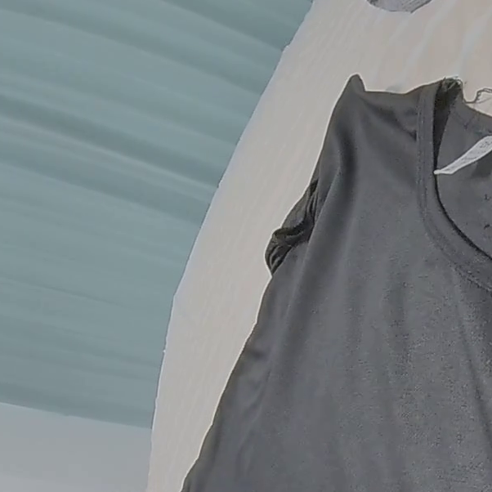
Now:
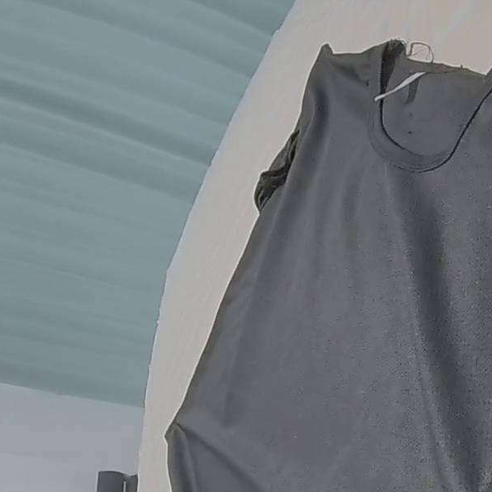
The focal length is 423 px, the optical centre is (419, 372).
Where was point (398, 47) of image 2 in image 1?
[454, 89]
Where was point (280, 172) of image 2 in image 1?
[297, 230]
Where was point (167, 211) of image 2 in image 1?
[173, 232]
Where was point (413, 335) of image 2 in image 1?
out of view
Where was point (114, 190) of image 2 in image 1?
[117, 210]
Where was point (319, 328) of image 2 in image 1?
[363, 474]
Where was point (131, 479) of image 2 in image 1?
out of view
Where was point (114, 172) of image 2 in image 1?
[118, 193]
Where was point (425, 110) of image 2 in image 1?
out of view
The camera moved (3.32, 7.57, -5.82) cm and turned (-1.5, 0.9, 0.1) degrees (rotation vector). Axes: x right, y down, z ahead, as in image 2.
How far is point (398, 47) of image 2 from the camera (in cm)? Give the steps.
Match in image 1: (454, 89)
Lens distortion: too large to triangulate
Depth ≈ 27.4 cm
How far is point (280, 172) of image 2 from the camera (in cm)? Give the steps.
Match in image 1: (297, 230)
Lens distortion: too large to triangulate
Depth ≈ 40.8 cm
